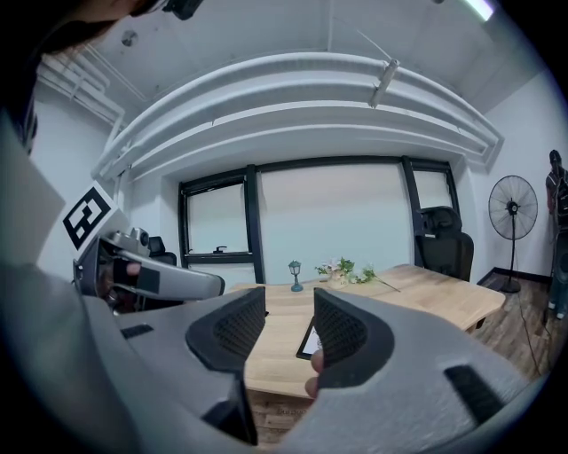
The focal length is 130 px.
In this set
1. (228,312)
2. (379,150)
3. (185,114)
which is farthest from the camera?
(379,150)

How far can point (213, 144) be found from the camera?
102.5 centimetres

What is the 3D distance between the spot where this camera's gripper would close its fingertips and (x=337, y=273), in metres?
0.692

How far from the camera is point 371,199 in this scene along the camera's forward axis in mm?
1210

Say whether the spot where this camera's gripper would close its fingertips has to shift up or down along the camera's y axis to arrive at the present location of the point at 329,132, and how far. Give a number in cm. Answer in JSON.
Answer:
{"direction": "up", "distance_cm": 79.2}

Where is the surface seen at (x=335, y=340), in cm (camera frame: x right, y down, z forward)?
(3.1, 7.7, 6.7)

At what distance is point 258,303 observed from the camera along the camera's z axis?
9.8 centimetres

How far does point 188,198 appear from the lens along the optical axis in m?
1.360

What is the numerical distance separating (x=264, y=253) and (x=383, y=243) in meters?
1.200

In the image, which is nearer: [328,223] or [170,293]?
[170,293]

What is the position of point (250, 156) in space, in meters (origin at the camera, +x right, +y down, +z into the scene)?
(-0.318, -0.592, 1.090)

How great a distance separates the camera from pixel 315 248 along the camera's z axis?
1.232 metres

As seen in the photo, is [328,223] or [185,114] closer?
[185,114]

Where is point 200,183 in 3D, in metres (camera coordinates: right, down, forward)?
(-0.962, -0.437, 1.303)

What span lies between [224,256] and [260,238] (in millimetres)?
428

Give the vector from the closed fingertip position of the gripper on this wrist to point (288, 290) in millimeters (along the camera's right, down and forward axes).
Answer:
(21, 364, 669)

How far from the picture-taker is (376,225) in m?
1.189

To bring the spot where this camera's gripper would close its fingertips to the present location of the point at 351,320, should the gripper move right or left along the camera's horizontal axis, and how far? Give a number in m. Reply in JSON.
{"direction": "right", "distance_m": 0.041}

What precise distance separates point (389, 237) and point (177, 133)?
2151mm

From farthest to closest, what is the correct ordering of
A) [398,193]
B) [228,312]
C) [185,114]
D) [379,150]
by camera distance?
1. [398,193]
2. [379,150]
3. [185,114]
4. [228,312]

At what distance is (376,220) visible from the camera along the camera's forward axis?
1192 mm

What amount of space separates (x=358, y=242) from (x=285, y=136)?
1.163 metres

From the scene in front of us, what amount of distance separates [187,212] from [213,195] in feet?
1.339

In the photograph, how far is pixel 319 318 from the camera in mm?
90

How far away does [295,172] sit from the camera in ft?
4.233

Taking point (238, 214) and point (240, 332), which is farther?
point (238, 214)

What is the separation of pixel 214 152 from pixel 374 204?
1.582 metres
